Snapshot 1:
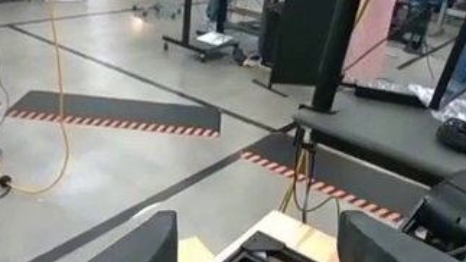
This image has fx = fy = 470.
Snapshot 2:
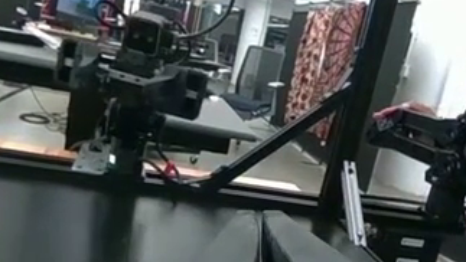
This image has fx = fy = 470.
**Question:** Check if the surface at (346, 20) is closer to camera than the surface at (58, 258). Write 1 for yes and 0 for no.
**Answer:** 0

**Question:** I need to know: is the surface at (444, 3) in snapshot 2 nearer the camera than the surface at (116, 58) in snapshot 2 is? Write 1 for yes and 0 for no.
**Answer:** 0

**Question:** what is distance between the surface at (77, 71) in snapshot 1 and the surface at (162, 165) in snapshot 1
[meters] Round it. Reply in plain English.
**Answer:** Roughly 1.8m.

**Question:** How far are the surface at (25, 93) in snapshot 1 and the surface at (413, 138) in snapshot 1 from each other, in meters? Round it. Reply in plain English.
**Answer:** That's roughly 3.3m.

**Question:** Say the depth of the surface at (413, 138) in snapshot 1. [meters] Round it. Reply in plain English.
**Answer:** 1.0m.

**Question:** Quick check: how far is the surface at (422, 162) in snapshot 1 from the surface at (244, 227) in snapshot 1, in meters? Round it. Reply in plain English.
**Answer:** My estimate is 1.5m.

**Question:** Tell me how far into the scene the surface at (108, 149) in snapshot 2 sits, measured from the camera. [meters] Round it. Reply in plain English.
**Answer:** The depth is 0.8m.

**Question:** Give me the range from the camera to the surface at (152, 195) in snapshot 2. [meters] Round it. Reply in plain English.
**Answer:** The depth is 0.8m.

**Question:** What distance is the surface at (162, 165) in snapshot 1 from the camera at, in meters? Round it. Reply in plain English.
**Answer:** Approximately 2.8m.

